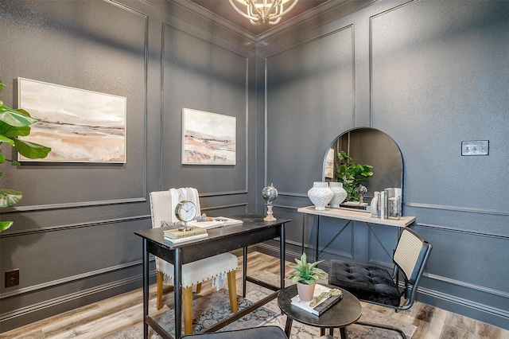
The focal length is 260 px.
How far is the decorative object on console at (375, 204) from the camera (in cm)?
264.8
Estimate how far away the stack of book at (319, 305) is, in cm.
149.2
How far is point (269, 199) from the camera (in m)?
2.408
